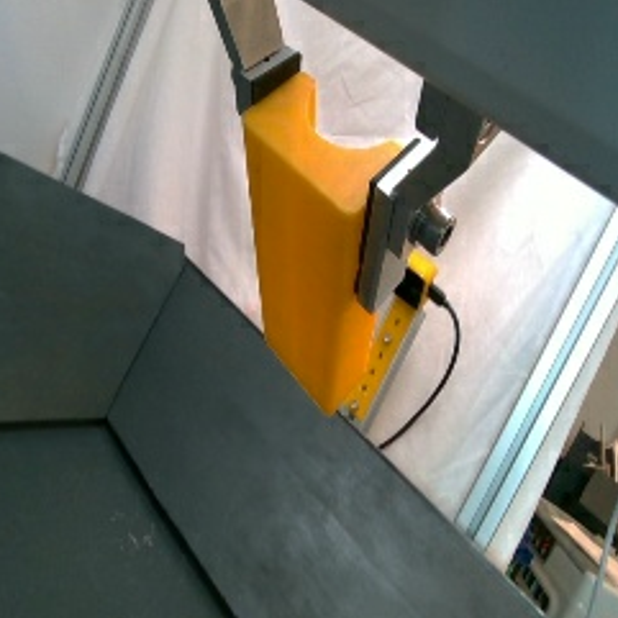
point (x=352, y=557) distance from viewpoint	40 centimetres
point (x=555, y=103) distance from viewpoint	7 centimetres
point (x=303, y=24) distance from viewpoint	75 centimetres
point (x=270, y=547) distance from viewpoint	40 centimetres
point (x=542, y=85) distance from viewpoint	7 centimetres
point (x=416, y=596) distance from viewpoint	38 centimetres
